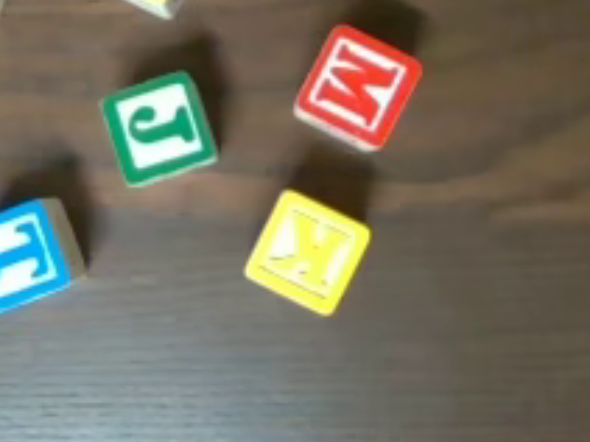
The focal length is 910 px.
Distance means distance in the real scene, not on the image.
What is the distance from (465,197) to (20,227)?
0.488 feet

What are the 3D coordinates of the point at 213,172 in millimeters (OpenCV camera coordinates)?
(-29, -17, 317)

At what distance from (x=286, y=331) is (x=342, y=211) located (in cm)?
4.5

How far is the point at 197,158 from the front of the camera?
28.7cm

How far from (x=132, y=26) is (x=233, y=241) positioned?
0.274 ft

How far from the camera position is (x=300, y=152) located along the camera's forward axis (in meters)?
0.318

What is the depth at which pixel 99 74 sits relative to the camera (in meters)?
0.314

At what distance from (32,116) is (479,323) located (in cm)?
16.9

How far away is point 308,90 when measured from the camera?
28.7 cm

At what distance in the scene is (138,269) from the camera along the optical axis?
1.040 ft

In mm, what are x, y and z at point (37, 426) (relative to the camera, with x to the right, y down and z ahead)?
(-92, 74, 318)

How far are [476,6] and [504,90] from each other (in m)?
0.030

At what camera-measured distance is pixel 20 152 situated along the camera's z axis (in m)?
0.314

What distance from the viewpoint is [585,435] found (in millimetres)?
325

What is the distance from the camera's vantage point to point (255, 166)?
1.041ft

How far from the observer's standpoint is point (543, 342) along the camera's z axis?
1.060ft

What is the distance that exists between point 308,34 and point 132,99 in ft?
0.226

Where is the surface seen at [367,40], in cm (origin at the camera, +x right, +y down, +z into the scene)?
(2.1, -5.6, 28.7)
